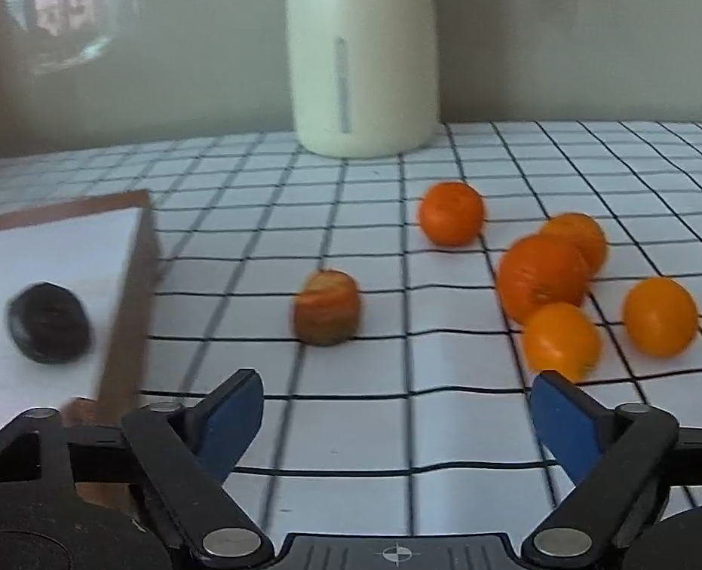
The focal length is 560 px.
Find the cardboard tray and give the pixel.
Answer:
(128,327)

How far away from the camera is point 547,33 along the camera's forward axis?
20.66 inches

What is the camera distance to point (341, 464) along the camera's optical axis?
0.630 feet

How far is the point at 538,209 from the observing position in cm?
36.2

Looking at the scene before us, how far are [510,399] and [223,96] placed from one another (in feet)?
1.63

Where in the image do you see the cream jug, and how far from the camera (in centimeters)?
[361,24], 41.4 centimeters

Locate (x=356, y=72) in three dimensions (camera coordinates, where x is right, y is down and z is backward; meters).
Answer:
(0.002, -0.170, -0.430)

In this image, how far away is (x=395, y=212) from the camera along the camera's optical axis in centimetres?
37.4

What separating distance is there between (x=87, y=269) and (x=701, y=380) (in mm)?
329

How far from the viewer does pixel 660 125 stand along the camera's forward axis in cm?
51.5

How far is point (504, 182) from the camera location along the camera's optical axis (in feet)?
1.33

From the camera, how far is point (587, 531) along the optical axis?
62 mm

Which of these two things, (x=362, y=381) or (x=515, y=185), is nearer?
(x=362, y=381)

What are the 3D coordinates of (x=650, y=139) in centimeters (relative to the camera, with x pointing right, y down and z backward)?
(28.7, -13.8, -47.5)

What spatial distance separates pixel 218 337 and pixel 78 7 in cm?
51.3

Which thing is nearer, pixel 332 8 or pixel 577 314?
pixel 577 314

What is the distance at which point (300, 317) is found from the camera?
24.7 centimetres

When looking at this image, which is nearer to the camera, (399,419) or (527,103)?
(399,419)

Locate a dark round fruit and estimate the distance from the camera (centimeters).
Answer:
(48, 322), 23.5 centimeters

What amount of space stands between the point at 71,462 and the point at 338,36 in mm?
408
